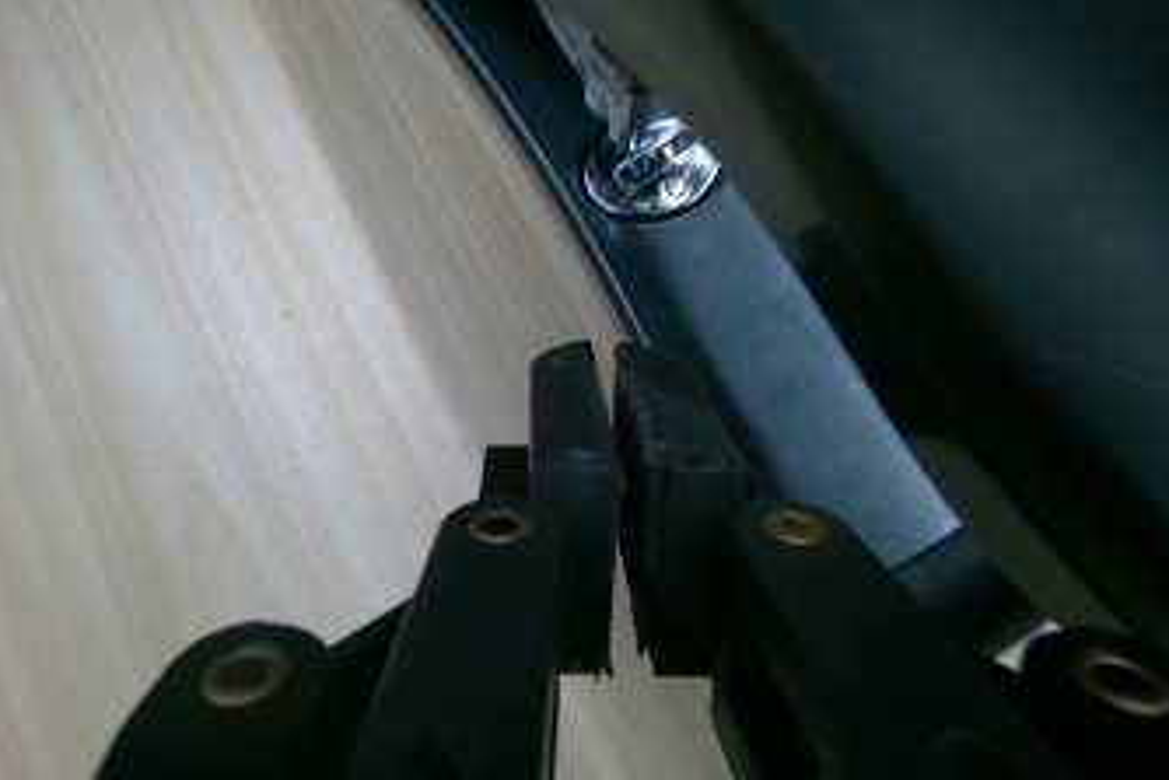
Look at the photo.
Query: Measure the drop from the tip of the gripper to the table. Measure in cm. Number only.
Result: 3.8
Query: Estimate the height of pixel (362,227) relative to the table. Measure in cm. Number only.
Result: 0.0
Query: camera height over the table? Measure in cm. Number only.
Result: 15.0
